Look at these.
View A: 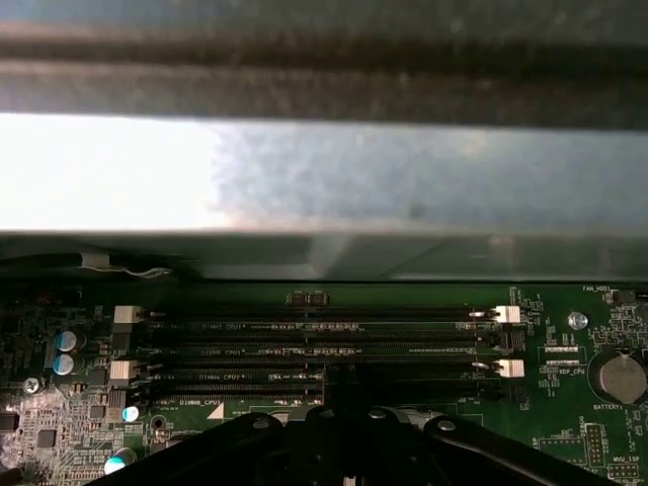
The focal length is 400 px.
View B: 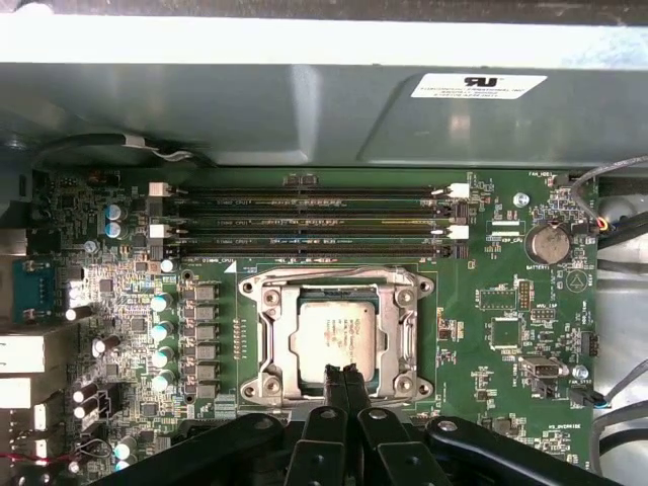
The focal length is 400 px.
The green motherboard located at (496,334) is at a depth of 22 cm.
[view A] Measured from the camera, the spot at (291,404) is 16 cm away.
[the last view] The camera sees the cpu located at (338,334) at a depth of 21 cm.
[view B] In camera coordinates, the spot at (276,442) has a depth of 11 cm.
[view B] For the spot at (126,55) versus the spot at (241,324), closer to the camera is the spot at (126,55).
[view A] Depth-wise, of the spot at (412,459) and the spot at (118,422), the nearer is the spot at (412,459).
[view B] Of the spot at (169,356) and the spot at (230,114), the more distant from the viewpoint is the spot at (169,356).
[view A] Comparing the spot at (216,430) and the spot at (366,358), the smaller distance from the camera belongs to the spot at (216,430).
